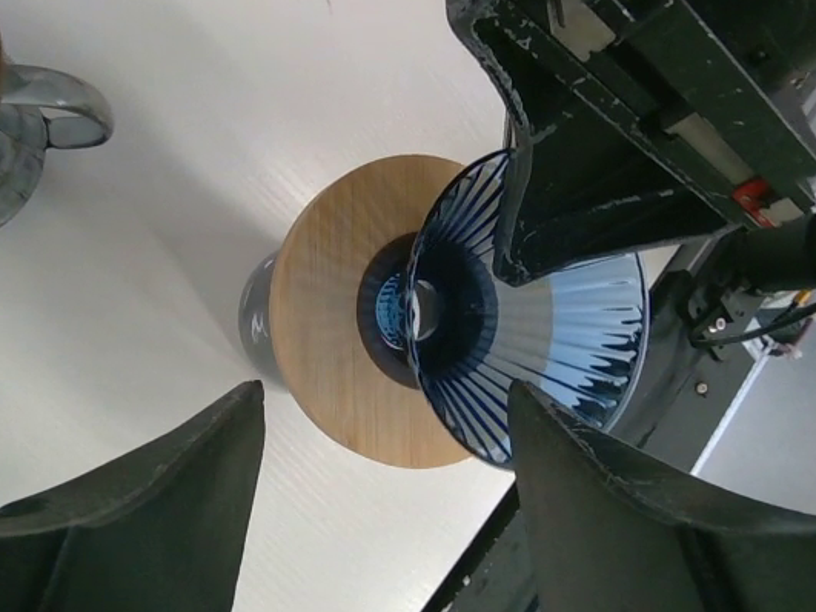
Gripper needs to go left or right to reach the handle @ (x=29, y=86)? left
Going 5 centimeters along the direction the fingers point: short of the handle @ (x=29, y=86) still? Yes.
